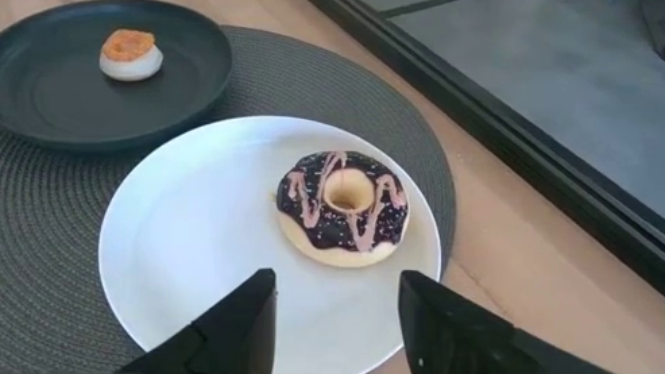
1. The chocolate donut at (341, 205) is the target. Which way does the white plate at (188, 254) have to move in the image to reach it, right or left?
right
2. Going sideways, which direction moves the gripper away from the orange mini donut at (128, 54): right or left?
right
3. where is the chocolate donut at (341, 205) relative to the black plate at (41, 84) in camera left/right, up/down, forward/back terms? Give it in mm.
225 millimeters right, 97 millimeters down and 67 millimeters back
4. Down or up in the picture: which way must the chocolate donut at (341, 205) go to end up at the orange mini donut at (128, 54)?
up
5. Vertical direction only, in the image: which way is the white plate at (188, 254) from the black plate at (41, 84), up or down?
down
